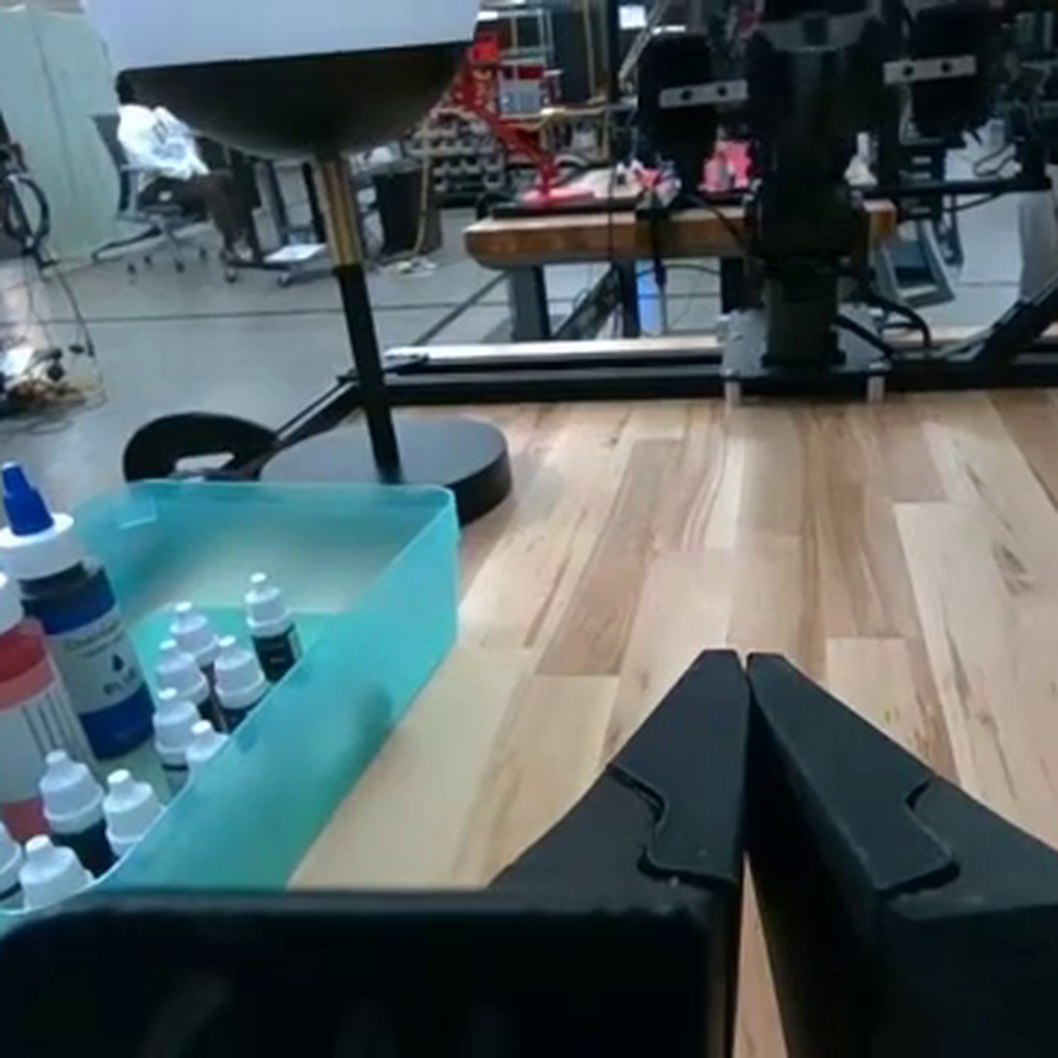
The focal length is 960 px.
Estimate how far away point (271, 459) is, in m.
0.616
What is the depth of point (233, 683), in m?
0.352
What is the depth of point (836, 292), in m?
0.711
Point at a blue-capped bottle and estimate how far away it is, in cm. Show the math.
Pixel: (63, 583)
Opposite edges: (4, 469), (140, 746)
Size in the image = √((140 − 4)² + (746 − 469)²) = 309 px
Physical size ≈ 12.0 cm
Distance = focal length × physical size / size in the image = 960 × 12.0 / 309 = 37.3 cm
